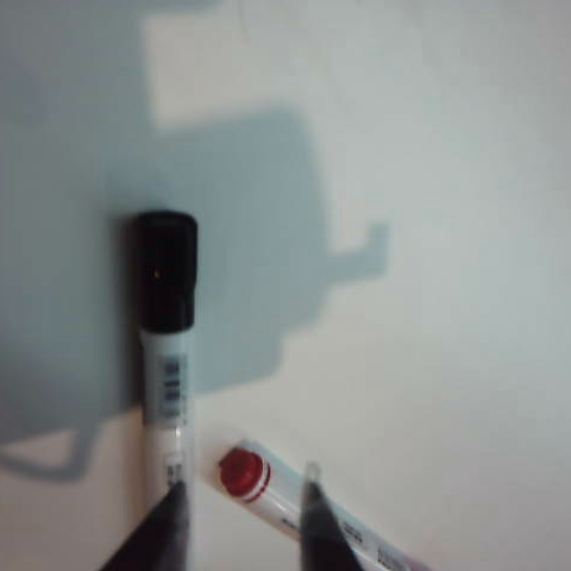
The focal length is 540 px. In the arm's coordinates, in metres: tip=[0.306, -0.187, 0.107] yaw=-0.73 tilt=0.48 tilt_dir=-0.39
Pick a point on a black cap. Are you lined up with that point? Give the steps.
Black cap: at (165, 231)
Spot straight below the gripper: (166, 351)
Error right in the image ≈ 0.002 m
Error up in the image ≈ 0.034 m
Image right, in the arm's axes = (cos(yaw), sin(yaw)) = (cos(-0.73), sin(-0.73)) = (0.745, -0.667)
Image up, in the arm's axes = (-sin(yaw), cos(yaw)) = (0.667, 0.745)
Move = error right × image right + error up × image up = 0.002 × (0.745, -0.667) + 0.034 × (0.667, 0.745) = (0.024, 0.024) m
Goal = tip + move = (0.306, -0.187) + (0.024, 0.024) = (0.330, -0.163) m
Length of the move = √(0.024² + 0.024²) = 0.034 m
Lined up (within 0.02 m)? 0.034 ≥ 0.02, so no
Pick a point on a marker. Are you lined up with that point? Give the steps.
Marker: at (256, 476)
Spot straight below the gripper: (166, 351)
Error right in the image ≈ 0.026 m
Error up in the image ≈ -0.052 m
Image right, in the arm's axes = (cos(yaw), sin(yaw)) = (cos(-0.73), sin(-0.73)) = (0.745, -0.667)
Image up, in the arm's axes = (-sin(yaw), cos(yaw)) = (0.667, 0.745)
Move = error right × image right + error up × image up = 0.026 × (0.745, -0.667) + (-0.052) × (0.667, 0.745) = (-0.015, -0.056) m
Goal = tip + move = (0.306, -0.187) + (-0.015, -0.056) = (0.291, -0.243) m
Length of the move = √((-0.015)² + (-0.056)²) = 0.058 m
Lined up (within 0.02 m)? 0.058 ≥ 0.02, so no
